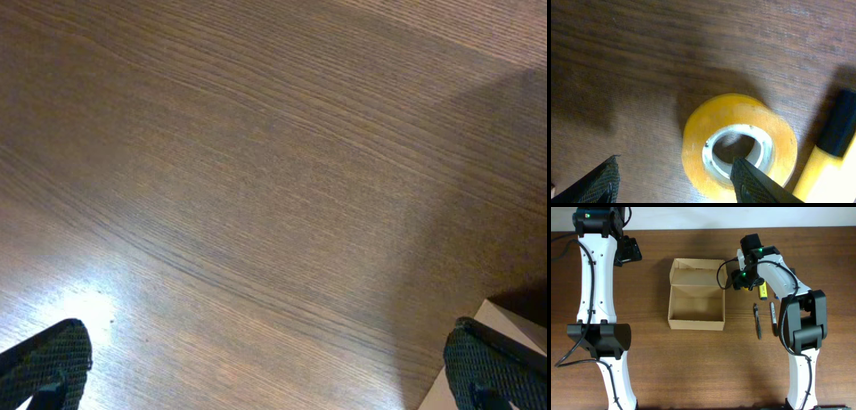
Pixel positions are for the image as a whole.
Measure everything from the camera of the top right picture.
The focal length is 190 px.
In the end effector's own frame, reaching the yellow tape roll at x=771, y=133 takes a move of 1.8 in to the right, 0.8 in up and 0.0 in forward.
